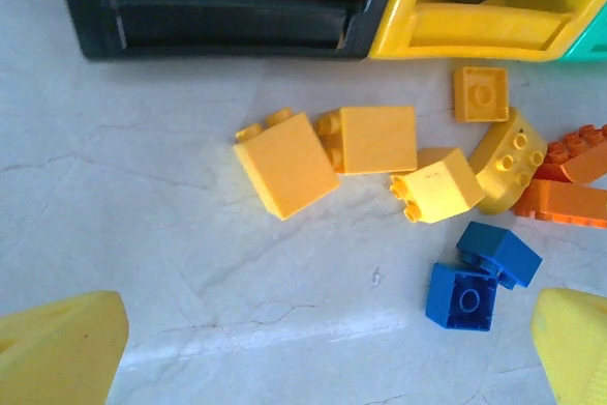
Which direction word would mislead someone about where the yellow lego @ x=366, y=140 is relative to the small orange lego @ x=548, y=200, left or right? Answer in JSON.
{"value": "right"}
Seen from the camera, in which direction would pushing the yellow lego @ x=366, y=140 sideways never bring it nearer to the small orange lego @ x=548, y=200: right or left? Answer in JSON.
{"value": "left"}
